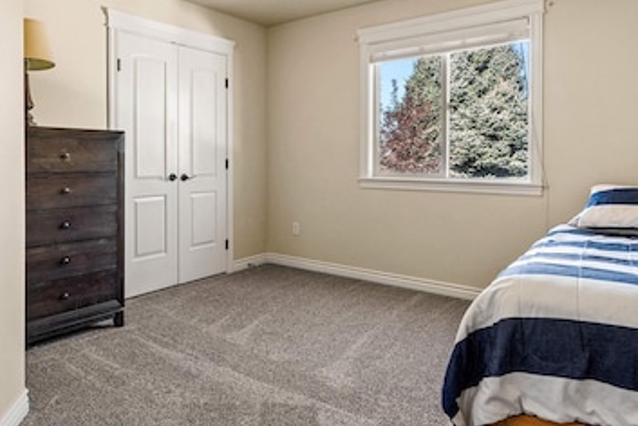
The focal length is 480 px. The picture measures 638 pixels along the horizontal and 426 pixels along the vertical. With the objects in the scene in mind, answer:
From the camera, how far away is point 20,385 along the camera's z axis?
1875 millimetres

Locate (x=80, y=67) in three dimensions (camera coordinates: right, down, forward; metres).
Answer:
(-1.69, -1.03, 3.09)

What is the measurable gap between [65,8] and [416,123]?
2.88 metres

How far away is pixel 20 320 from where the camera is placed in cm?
189

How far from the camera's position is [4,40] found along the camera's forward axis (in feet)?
5.31

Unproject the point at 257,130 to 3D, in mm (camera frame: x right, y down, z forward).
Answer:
(-654, -841, 4815)

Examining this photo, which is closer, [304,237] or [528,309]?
[528,309]

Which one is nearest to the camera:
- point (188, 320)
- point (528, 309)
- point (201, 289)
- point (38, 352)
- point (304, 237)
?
point (528, 309)

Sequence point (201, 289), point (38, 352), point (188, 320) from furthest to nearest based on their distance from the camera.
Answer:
point (201, 289) > point (188, 320) > point (38, 352)

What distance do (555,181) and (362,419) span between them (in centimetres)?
233

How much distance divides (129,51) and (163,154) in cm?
86

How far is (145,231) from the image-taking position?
12.1ft

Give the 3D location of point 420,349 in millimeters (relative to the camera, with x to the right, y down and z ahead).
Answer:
(525, 758, 2987)

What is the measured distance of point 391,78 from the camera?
4295 millimetres

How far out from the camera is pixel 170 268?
3.94m

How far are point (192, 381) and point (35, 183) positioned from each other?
1.36m

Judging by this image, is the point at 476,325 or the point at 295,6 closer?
the point at 476,325

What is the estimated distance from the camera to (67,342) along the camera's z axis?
267 centimetres

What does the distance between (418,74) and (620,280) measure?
2.60m

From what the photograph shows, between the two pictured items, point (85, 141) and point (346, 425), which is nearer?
point (346, 425)

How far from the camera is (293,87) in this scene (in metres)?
4.72

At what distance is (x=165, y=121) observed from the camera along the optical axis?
12.4ft

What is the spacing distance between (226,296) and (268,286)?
0.47 m
